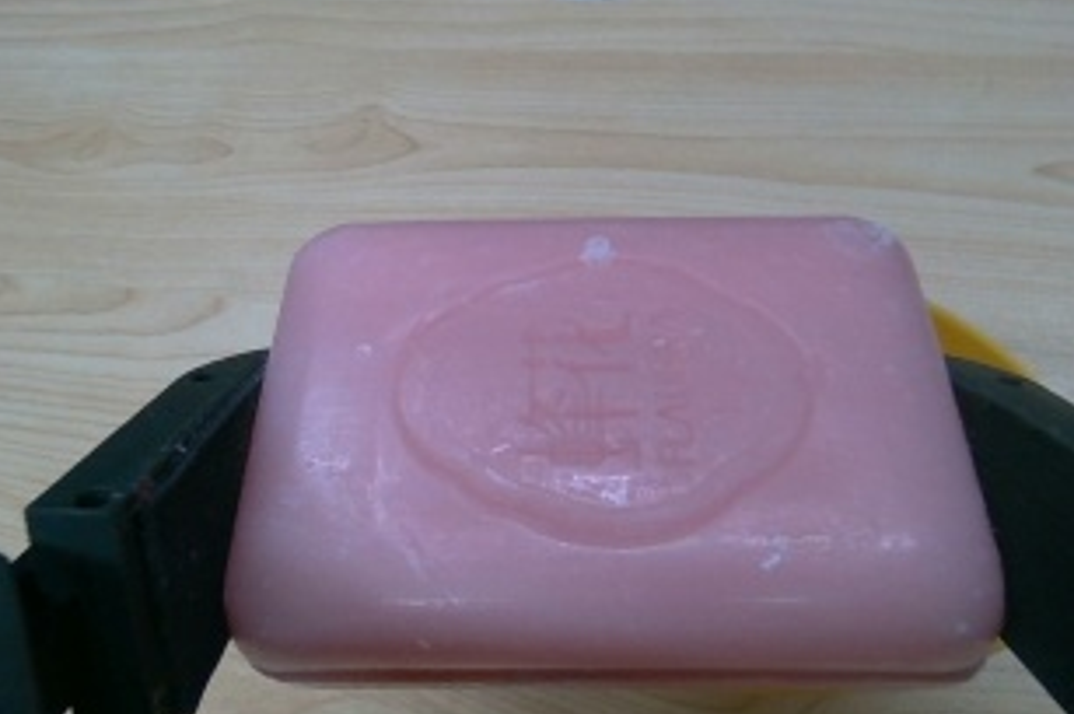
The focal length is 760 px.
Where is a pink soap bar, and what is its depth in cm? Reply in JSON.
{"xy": [610, 474], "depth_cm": 7.3}
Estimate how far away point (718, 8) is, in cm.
23.8
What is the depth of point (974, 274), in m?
0.185
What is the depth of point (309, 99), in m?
0.256
